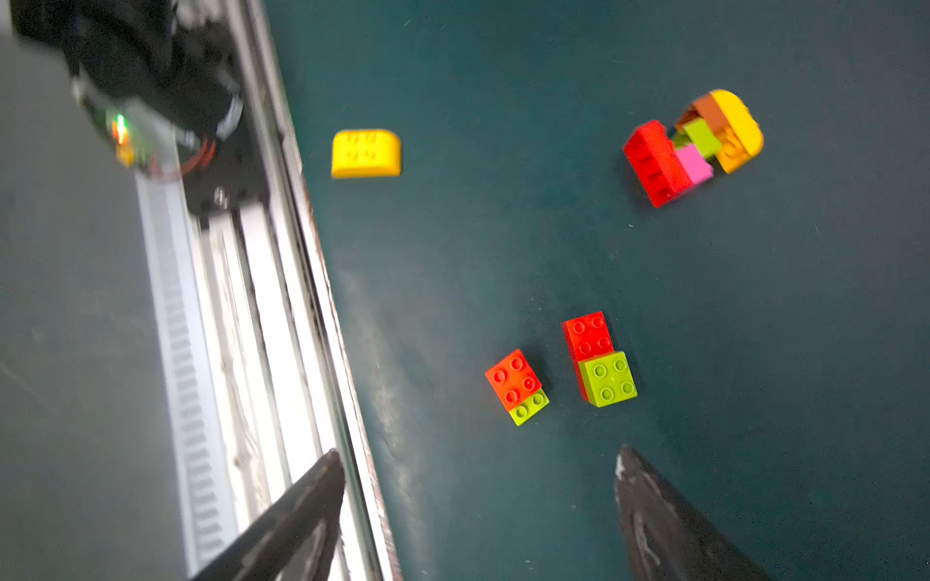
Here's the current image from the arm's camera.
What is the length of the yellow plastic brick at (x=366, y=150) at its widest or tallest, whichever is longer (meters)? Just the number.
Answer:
0.06
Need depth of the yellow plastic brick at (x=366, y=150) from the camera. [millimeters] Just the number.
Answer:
304
